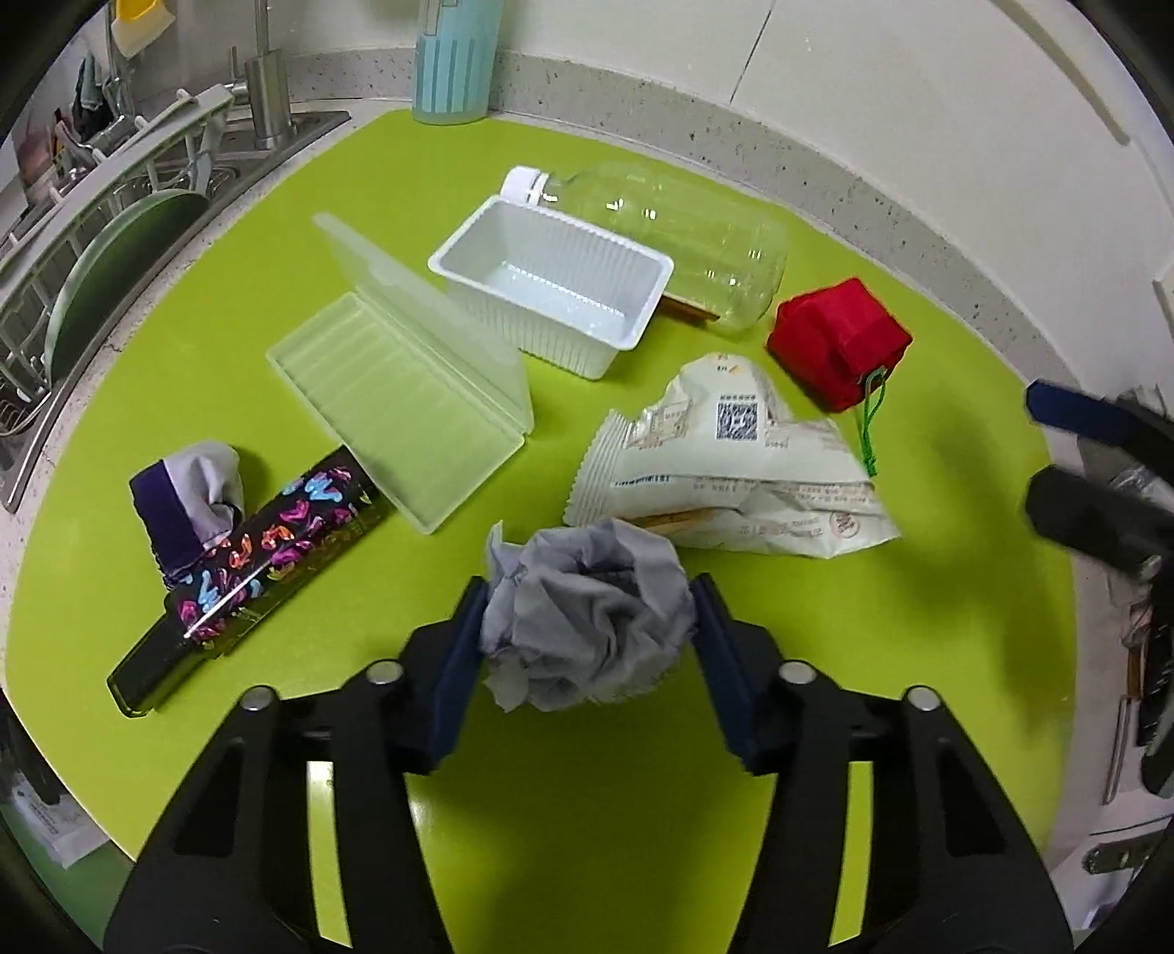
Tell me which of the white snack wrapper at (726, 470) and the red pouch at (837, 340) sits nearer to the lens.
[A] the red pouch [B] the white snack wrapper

[B] the white snack wrapper

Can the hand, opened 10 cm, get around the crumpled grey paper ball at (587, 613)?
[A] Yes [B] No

[A] Yes

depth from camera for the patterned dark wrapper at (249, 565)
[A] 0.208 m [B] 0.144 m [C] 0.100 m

[C] 0.100 m

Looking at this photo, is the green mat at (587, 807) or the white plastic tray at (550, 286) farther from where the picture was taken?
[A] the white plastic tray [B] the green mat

[A] the white plastic tray

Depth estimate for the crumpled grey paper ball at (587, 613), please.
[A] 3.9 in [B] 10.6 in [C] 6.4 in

[A] 3.9 in

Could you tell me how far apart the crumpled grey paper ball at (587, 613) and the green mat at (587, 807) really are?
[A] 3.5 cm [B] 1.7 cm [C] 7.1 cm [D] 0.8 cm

[C] 7.1 cm

